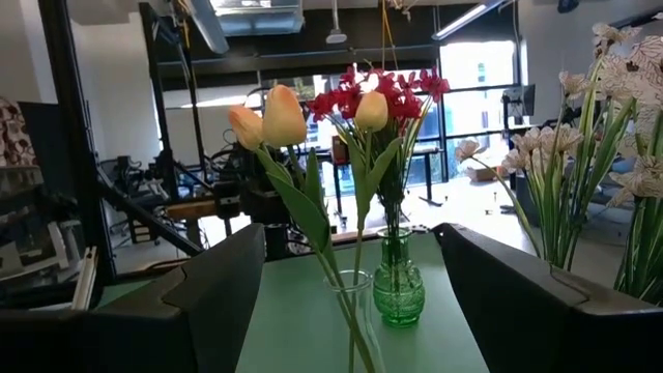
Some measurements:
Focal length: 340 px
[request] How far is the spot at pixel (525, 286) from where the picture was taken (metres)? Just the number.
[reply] 0.070
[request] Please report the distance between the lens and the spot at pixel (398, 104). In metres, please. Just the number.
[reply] 0.384
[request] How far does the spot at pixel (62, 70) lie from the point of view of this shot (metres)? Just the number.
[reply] 0.643
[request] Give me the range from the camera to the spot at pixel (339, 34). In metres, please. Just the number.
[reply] 4.488
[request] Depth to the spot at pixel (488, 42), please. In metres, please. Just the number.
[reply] 4.670
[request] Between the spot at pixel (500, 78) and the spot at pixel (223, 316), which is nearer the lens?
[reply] spot at pixel (223, 316)
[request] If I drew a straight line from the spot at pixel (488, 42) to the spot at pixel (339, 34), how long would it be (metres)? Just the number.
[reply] 2.103
